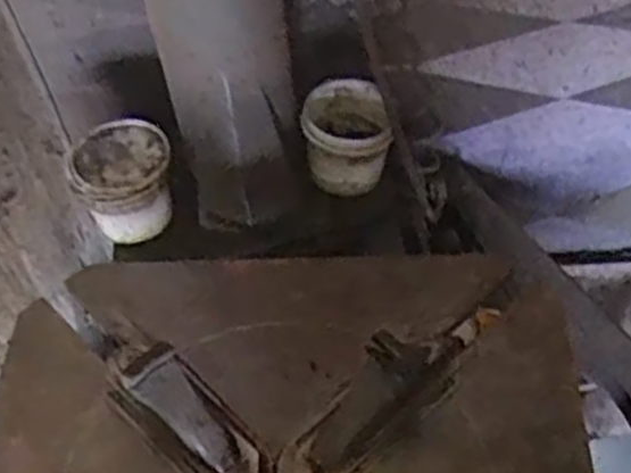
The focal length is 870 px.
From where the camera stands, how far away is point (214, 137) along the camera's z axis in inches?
44.45

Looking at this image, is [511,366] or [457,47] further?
[457,47]

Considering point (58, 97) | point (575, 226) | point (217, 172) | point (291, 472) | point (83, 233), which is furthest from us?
point (575, 226)

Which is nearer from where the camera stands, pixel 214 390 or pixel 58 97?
pixel 214 390

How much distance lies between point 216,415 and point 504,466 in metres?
0.271

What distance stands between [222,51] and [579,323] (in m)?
0.670

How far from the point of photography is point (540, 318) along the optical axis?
88.1 cm

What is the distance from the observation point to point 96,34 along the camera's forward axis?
1.330m

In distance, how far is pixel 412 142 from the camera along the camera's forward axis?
1276 millimetres

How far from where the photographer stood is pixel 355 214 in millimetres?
1245

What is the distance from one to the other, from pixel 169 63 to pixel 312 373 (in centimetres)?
47.0

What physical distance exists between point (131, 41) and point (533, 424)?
33.35 inches

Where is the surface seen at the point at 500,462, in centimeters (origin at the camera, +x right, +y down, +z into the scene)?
(16.9, 20.6, 78.7)

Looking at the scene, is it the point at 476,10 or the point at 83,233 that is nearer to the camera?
the point at 476,10

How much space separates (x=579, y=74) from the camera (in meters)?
1.469

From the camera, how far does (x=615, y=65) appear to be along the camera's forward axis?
1.457 metres

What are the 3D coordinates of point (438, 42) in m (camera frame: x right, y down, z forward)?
(0.199, -0.313, 1.397)

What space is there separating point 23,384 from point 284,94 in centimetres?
50.3

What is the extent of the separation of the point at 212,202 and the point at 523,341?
0.498 metres

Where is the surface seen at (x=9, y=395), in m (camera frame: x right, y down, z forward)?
(-0.302, 0.157, 0.867)

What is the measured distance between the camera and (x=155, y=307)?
922 mm

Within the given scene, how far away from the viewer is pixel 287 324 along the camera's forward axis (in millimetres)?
904

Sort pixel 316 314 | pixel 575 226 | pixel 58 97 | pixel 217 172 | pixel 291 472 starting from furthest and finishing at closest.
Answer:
1. pixel 575 226
2. pixel 58 97
3. pixel 217 172
4. pixel 316 314
5. pixel 291 472
